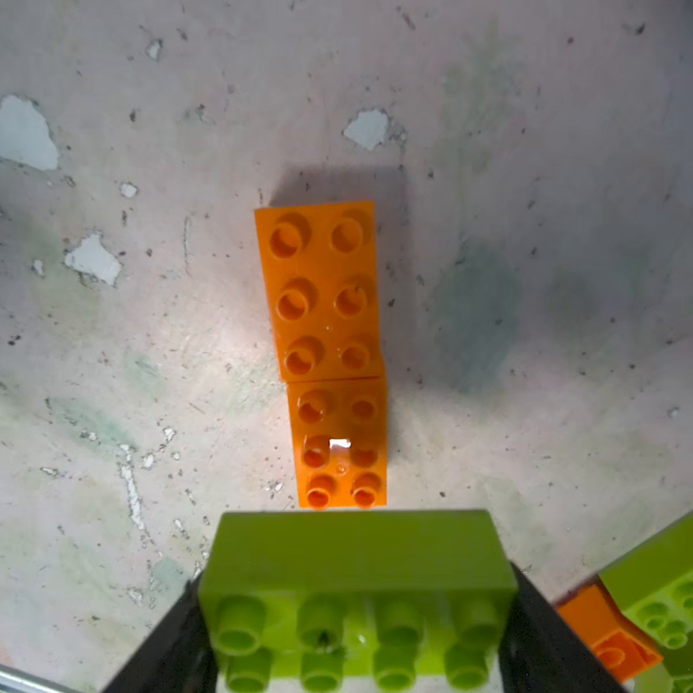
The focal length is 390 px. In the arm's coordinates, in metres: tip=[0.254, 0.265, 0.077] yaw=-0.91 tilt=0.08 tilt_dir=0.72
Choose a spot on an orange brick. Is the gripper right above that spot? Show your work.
Orange brick: pixel (336, 410)
Going straight down, the gripper lands at: (349, 580)
Error right in the picture ≈ -0.004 m
Error up in the picture ≈ 0.024 m
Picture right, in the arm's axes = (cos(yaw), sin(yaw)) = (cos(-0.91), sin(-0.91)) = (0.614, -0.790)
Picture up, in the arm's axes = (-sin(yaw), cos(yaw)) = (0.790, 0.614)
Move = error right · picture right + error up · picture up = -0.004 · (0.614, -0.790) + 0.024 · (0.790, 0.614) = (0.017, 0.018) m
Target = tip + move = (0.254, 0.265) + (0.017, 0.018) = (0.271, 0.283) m
Distance to move = √(0.017² + 0.018²) = 0.025 m
Lined up (within 0.02 m)? 0.025 ≥ 0.02, so no
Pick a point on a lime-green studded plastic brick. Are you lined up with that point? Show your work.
Lime-green studded plastic brick: pixel (336, 595)
Going straight down, the gripper lands at: (349, 580)
Error right in the picture ≈ -0.002 m
Error up in the picture ≈ 0.018 m (as if seen from straight overhead; perspective puts the point's pixel below the landing spot)
Picture right, in the arm's axes = (cos(yaw), sin(yaw)) = (cos(-0.91), sin(-0.91)) = (0.614, -0.790)
Picture up, in the arm's axes = (-sin(yaw), cos(yaw)) = (0.790, 0.614)
Move = error right · picture right + error up · picture up = -0.002 · (0.614, -0.790) + 0.018 · (0.790, 0.614) = (0.013, 0.013) m
Target = tip + move = (0.254, 0.265) + (0.013, 0.013) = (0.267, 0.278) m
Distance to move = √(0.013² + 0.013²) = 0.018 m
Lined up (within 0.02 m)? 0.018 < 0.02, so yes
